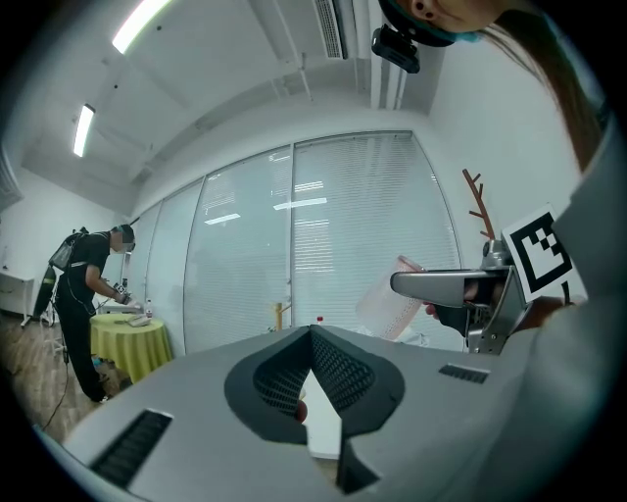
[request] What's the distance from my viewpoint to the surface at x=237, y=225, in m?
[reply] Roughly 1.058 metres.
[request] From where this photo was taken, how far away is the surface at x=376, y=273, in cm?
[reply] Roughly 79.9 centimetres.
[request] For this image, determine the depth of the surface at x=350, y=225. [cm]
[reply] Roughly 88.9 centimetres.
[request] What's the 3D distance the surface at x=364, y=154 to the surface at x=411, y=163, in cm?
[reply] Roughly 36.2 centimetres.
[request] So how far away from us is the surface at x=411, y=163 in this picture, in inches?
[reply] Roughly 34.8 inches.
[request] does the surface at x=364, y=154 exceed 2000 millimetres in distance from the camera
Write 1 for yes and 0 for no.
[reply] 0
